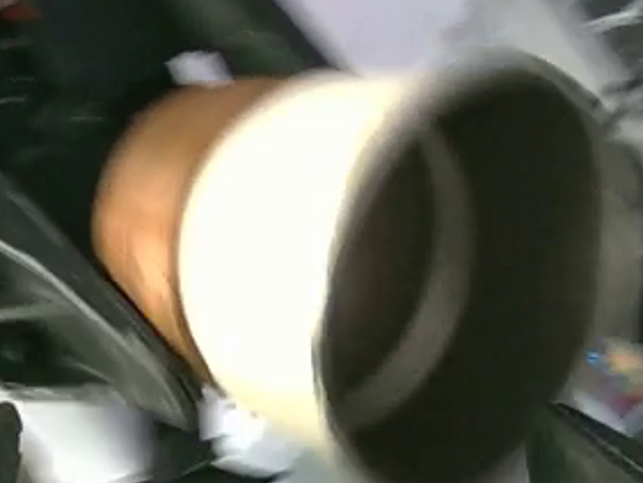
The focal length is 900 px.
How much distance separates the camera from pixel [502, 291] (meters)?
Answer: That's 0.182 meters.
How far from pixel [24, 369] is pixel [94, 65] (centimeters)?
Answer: Looks like 8.1 centimeters.
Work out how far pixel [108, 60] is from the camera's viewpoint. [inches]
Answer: Its depth is about 9.3 inches.
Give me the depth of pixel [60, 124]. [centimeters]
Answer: Around 23.4 centimeters.
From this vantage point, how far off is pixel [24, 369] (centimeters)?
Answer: Somewhere near 21.3 centimeters.
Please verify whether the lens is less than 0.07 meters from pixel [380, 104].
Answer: no
